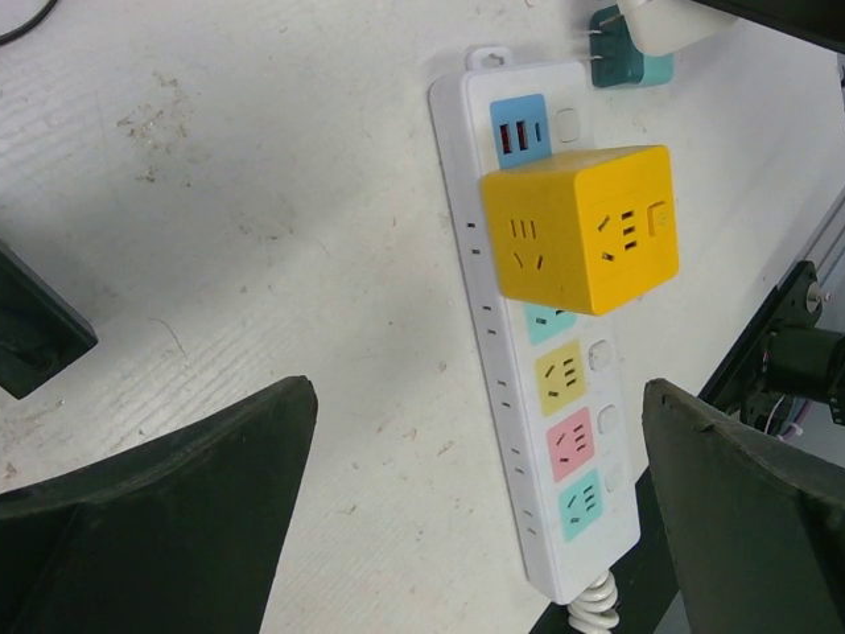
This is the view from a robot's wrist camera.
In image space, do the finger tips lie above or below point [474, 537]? The finger tips appear above point [474, 537] in the 2D image.
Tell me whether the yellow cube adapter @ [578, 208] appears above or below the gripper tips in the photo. In the photo, the yellow cube adapter @ [578, 208] is above the gripper tips.
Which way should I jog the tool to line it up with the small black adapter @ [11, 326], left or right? To reach the small black adapter @ [11, 326], the hand has to go left.
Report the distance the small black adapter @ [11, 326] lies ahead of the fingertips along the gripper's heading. Along where the gripper points, the separation between its tips and the small black adapter @ [11, 326] is 0.016 metres.
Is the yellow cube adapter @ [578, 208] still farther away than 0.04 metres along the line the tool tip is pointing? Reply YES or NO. YES
